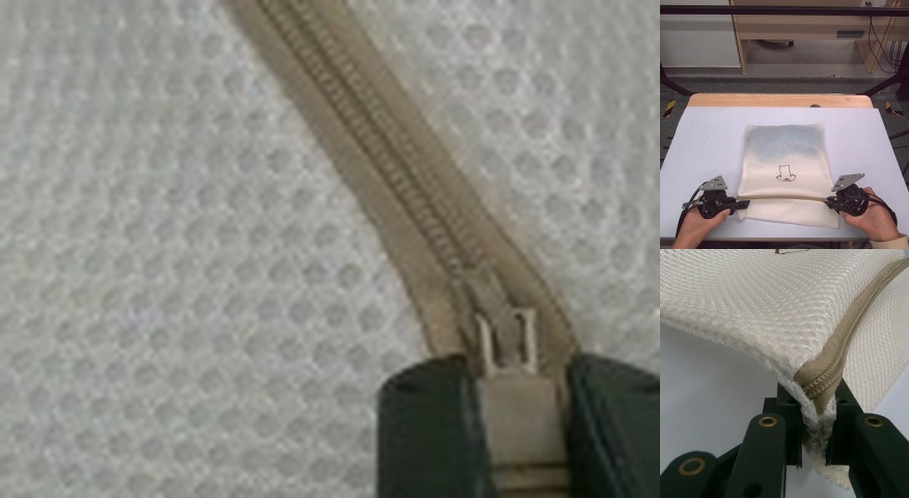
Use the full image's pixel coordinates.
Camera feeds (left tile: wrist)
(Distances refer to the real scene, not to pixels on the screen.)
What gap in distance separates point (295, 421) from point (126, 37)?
4.6cm

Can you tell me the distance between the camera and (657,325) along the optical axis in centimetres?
9.6

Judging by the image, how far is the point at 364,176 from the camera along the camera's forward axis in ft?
0.330

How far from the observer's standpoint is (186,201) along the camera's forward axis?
10.9 cm

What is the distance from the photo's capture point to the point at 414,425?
8.5cm

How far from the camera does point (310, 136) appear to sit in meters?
0.104

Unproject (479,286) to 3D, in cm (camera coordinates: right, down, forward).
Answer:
(1.3, 0.3, 9.6)

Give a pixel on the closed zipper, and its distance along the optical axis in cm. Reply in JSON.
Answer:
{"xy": [295, 2], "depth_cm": 10.7}

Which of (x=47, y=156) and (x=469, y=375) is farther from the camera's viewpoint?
(x=47, y=156)

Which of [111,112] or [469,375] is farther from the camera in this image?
[111,112]

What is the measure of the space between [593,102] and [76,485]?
0.062 meters

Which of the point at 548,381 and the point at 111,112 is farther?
the point at 111,112

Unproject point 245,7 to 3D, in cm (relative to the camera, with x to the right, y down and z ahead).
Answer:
(-0.8, -2.3, 10.9)

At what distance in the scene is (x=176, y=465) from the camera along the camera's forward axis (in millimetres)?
101

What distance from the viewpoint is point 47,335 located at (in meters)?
0.112

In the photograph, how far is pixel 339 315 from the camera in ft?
0.323

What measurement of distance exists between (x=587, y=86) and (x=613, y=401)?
3.3 cm

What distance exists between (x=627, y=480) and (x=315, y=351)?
3.3 centimetres
